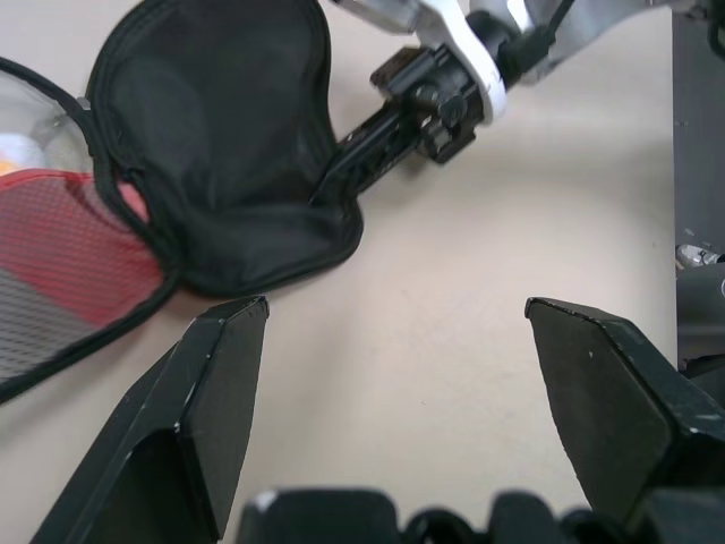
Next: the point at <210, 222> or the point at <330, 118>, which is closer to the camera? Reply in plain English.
The point at <210, 222> is the nearer one.
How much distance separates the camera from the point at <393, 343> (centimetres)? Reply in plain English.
24.5cm, roughly.
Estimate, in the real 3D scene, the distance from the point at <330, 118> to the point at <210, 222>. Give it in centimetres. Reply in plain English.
My estimate is 11.4cm.
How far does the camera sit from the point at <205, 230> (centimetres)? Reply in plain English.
Depth: 24.6cm.
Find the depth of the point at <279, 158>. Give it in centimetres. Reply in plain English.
The depth is 28.0cm.
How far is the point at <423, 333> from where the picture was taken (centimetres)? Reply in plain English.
24.9cm from the camera.
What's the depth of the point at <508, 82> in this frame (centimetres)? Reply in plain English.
Looks like 23.8cm.
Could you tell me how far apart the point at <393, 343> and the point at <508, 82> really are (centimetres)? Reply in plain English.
About 15.2cm apart.
